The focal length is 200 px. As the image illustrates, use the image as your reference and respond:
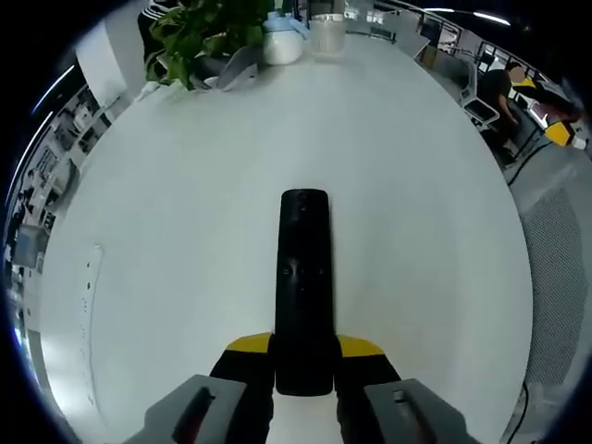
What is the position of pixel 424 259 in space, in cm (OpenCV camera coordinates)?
(10.6, 2.0, 15.2)

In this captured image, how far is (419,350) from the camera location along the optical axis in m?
0.122

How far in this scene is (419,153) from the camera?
20.3cm

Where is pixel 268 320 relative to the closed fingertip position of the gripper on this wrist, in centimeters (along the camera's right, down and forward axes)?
(-2.6, 1.2, 1.3)

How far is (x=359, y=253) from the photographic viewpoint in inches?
6.12

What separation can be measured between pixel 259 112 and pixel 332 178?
6.54 inches

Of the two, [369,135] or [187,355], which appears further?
[369,135]

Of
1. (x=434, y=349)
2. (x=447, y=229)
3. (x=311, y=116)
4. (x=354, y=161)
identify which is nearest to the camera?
(x=434, y=349)

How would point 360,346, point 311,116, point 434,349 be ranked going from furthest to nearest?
point 311,116 > point 434,349 > point 360,346

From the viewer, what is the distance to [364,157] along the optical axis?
197mm

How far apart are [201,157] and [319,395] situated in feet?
0.882

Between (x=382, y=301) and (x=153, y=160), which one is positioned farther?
(x=153, y=160)

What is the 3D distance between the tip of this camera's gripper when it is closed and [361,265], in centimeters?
6.1

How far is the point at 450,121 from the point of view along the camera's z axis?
0.244 m

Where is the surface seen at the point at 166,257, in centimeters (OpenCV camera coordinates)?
(-13.9, 2.0, 15.7)

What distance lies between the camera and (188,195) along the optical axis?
0.603 feet

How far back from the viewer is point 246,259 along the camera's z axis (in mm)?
156

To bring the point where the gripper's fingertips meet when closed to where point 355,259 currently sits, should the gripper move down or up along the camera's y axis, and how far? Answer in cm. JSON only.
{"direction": "up", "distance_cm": 3.3}

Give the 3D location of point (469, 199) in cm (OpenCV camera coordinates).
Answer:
(20.3, -4.8, 17.6)

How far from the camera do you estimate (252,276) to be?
15.0 cm

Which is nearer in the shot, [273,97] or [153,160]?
[153,160]

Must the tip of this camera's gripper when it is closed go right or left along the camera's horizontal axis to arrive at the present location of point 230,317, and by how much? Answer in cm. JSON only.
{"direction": "left", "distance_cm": 5.7}

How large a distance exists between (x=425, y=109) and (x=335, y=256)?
1.104 feet

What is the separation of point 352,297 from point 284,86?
1.161ft

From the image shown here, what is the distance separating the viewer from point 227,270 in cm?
15.2

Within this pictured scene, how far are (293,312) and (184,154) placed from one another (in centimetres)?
24.7

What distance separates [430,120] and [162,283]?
43.5 cm
